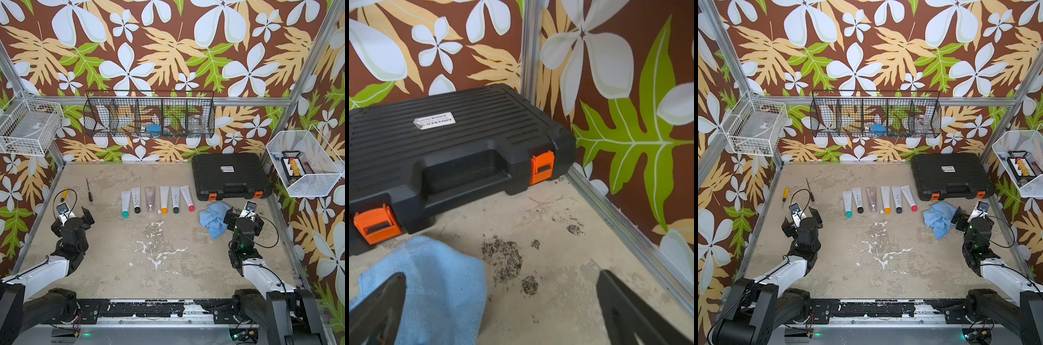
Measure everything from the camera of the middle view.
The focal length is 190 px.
What's nearer the camera in this picture, the spot at pixel column 632, row 283 or the cloth located at column 434, row 283? Answer: the cloth located at column 434, row 283
What's nearer the camera in this picture, the spot at pixel column 465, row 323 or the spot at pixel column 431, row 219? Answer: the spot at pixel column 465, row 323
What's nearer the camera in this picture, the spot at pixel column 592, row 179 or the spot at pixel column 441, row 106? Answer: the spot at pixel column 441, row 106
What's nearer the camera in this picture, the spot at pixel column 585, row 233 or the spot at pixel column 572, row 275? Answer: the spot at pixel column 572, row 275
The cloth located at column 434, row 283 from the spot at pixel column 592, row 179, distance? Measure in cm. Answer: Around 34.2cm, point to point.
